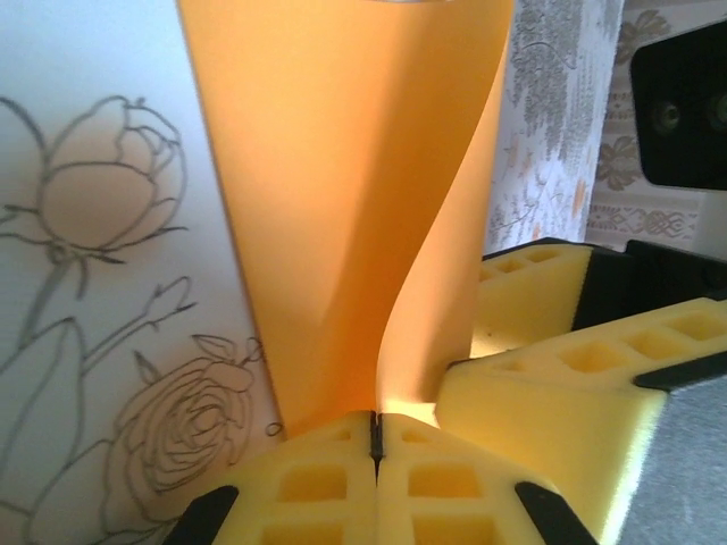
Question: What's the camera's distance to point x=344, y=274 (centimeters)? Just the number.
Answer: 8.5

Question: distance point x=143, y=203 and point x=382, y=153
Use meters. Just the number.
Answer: 0.046

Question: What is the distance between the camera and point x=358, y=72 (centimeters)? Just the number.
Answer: 7.8

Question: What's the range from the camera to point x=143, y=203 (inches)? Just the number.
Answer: 2.2

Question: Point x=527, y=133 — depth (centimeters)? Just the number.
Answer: 21.3

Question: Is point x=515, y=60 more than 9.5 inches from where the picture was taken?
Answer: no

